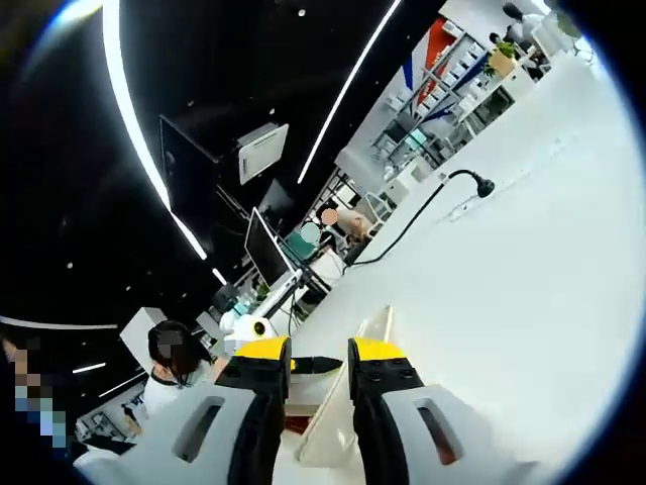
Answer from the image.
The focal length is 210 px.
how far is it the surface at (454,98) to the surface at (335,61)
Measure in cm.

277.0cm

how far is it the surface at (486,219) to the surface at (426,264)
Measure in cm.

9.6cm

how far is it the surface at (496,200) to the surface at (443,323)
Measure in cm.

17.5cm

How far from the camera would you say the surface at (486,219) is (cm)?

19.0cm

